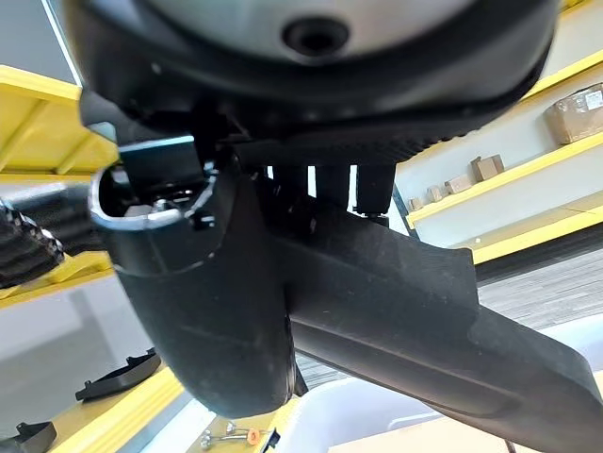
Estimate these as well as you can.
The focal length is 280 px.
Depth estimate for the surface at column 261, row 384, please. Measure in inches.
Roughly 3.2 inches.

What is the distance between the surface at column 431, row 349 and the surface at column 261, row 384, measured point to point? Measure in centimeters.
It's about 5.0 centimeters.

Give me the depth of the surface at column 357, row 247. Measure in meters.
Its depth is about 0.085 meters.

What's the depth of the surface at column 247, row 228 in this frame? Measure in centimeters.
It's roughly 6.3 centimeters from the lens.

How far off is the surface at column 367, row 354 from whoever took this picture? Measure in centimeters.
It's 9.3 centimeters away.

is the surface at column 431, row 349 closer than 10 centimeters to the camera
Yes

